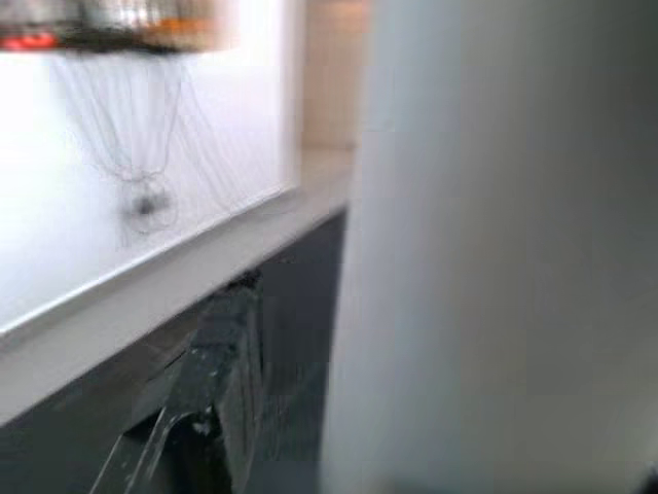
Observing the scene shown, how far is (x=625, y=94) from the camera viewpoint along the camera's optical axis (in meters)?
0.045

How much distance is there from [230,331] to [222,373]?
0.41 inches

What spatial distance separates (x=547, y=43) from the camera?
0.146 feet

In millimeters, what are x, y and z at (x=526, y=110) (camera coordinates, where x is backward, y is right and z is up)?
(-45, 21, 14)

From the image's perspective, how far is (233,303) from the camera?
3.46 inches

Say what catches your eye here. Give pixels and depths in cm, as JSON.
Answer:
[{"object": "leg", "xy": [494, 258], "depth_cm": 5.1}]

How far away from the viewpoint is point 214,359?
0.072 meters

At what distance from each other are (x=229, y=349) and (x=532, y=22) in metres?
0.065

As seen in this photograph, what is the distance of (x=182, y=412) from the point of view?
0.063 meters

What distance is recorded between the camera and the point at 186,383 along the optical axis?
6.7 centimetres

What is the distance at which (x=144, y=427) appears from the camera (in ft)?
0.206

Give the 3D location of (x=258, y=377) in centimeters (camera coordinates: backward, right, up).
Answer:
(-8.1, -1.4, -2.6)

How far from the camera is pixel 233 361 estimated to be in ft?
0.236

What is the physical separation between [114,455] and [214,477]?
16mm
